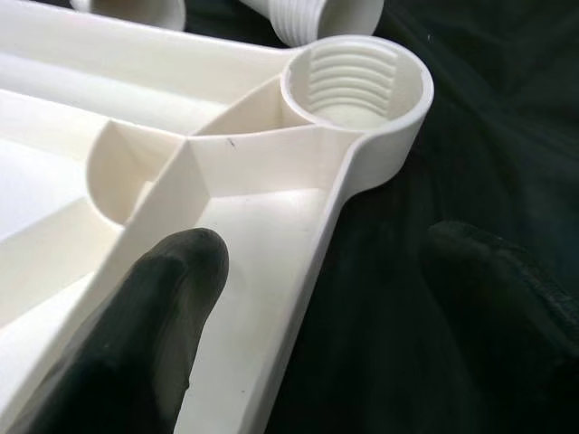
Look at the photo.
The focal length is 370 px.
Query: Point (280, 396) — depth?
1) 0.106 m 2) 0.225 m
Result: 1
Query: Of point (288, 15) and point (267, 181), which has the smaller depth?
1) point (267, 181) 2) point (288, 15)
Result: 1
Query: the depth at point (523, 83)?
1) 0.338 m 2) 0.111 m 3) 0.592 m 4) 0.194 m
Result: 4
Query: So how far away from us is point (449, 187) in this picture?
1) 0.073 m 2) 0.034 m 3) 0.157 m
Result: 3
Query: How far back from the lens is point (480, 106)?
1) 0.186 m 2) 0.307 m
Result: 1
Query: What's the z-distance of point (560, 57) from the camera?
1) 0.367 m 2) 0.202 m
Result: 2
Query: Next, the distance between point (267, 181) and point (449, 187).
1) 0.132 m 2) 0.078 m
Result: 2
